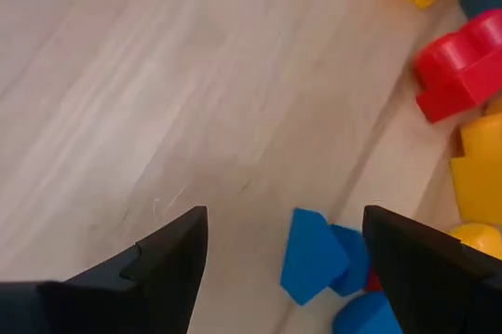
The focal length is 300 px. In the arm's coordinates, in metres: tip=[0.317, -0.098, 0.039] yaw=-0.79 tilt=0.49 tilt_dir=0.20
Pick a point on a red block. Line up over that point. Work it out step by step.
Red block: pixel (473, 61)
Going straight down, the gripper lands at: (252, 213)
Offset right in the image ≈ 0.109 m
Offset up in the image ≈ 0.078 m
Image right, in the arm's axes = (cos(yaw), sin(yaw)) = (cos(-0.79), sin(-0.79)) = (0.704, -0.710)
Image up, in the arm's axes = (-sin(yaw), cos(yaw)) = (0.710, 0.704)
Move = offset right × image right + offset up × image up = 0.109 × (0.704, -0.710) + 0.078 × (0.710, 0.704) = (0.132, -0.022) m
Goal = tip + move = (0.317, -0.098) + (0.132, -0.022) = (0.449, -0.120) m
Distance to move = √(0.132² + (-0.022)²) = 0.134 m
Lined up before moving (within 0.02 m)? 0.134 ≥ 0.02, so no
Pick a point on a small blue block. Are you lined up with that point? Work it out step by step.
Small blue block: pixel (366, 317)
Going straight down, the gripper lands at: (252, 213)
Offset right in the image ≈ 0.051 m
Offset up in the image ≈ -0.049 m
Image right, in the arm's axes = (cos(yaw), sin(yaw)) = (cos(-0.79), sin(-0.79)) = (0.704, -0.710)
Image up, in the arm's axes = (-sin(yaw), cos(yaw)) = (0.710, 0.704)
Move = offset right × image right + offset up × image up = 0.051 × (0.704, -0.710) + (-0.049) × (0.710, 0.704) = (0.001, -0.071) m
Goal = tip + move = (0.317, -0.098) + (0.001, -0.071) = (0.318, -0.169) m
Distance to move = √(0.001² + (-0.071)²) = 0.071 m
Lined up (within 0.02 m)? 0.071 ≥ 0.02, so no
